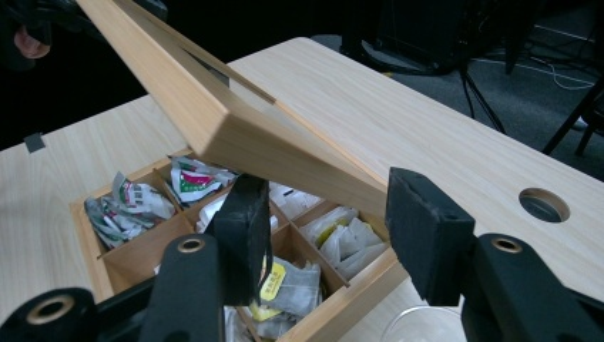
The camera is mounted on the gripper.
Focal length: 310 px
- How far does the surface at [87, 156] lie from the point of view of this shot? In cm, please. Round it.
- 44 cm.
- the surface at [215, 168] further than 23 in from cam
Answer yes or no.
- No.
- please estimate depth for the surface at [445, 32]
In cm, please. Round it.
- 153 cm.
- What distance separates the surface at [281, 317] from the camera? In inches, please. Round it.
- 9 in.
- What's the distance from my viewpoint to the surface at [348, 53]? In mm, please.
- 1661 mm.
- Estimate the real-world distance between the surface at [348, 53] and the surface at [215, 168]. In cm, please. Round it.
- 153 cm.
